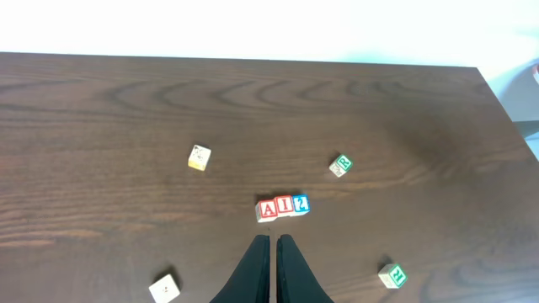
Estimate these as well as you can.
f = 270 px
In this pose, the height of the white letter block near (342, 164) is 3.1 cm.
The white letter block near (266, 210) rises 3.0 cm from the table.
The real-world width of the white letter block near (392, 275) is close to 4.0 cm.
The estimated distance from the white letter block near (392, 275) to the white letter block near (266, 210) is 24.6 cm.
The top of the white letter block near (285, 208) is 3.1 cm above the table.
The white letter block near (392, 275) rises 3.0 cm from the table.
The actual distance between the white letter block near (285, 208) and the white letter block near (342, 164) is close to 15.4 cm.
